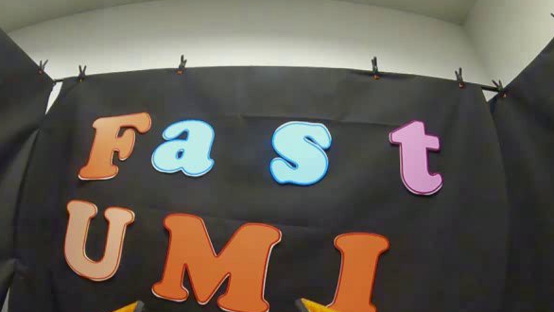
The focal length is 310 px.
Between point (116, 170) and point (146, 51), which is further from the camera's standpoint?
point (146, 51)

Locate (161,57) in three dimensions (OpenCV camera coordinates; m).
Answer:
(-0.787, -0.811, 1.922)

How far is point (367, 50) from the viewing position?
1984mm

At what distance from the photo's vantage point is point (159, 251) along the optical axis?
770mm

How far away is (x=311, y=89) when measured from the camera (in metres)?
0.969

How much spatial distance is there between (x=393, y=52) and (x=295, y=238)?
1.839 meters

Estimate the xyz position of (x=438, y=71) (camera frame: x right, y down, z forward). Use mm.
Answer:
(1227, -713, 1936)

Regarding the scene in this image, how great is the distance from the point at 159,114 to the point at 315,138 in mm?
521

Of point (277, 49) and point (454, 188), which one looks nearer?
point (454, 188)

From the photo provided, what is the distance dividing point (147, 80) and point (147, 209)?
1.876ft

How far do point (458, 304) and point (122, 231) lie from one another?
1054 mm

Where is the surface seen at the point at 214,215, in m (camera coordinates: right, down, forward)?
(-0.170, 0.184, 0.801)

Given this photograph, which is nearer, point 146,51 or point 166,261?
point 166,261

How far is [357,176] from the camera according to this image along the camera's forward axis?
2.718 ft

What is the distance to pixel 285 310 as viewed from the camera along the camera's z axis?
723 millimetres

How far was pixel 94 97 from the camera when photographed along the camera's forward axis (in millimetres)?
1021

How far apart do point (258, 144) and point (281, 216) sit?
0.804ft

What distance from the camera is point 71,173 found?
2.839 feet

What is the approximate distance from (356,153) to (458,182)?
0.352 m

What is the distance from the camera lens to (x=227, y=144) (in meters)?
0.885

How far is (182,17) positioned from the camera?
6.858ft
